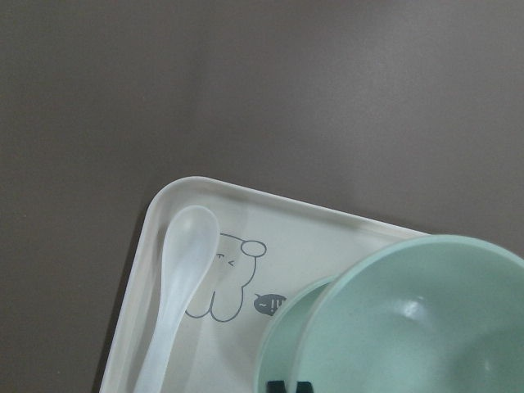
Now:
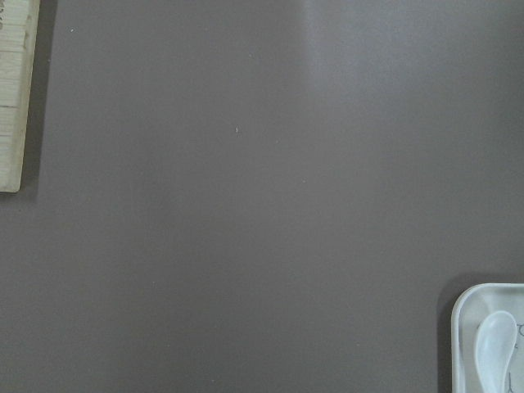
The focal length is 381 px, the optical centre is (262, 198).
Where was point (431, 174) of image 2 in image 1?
[179, 42]
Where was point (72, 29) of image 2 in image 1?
out of view
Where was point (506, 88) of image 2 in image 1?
out of view
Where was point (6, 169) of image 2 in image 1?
out of view
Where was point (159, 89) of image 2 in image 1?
out of view
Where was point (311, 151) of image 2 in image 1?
out of view
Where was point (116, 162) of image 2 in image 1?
out of view
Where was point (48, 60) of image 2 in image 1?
out of view
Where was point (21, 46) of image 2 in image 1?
out of view
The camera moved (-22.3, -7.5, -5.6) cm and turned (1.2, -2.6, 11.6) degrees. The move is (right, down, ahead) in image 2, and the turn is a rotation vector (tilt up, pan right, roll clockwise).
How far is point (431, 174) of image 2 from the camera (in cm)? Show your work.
In image 1: (179, 42)
Lens distortion: small
Corrected for the turn = (179, 42) rotated by (-1.2, 2.6, -11.6) degrees = (169, 70)
Shift in x = 169 - 431 = -262 px
Pixels from centre = 169 - 262 = -93 px
Depth = (focal length * move right - pixels from centre * move ahead) / shift = (381 * (-22.3) - (-93) * (-5.6)) / (-262) = (-8496.3 - 520.8) / (-262) = -9017.1 / (-262) = 34.4 cm
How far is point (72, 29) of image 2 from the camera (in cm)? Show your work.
In image 1: out of view, so can't triangulate
Depth by eye: about 31.9 cm
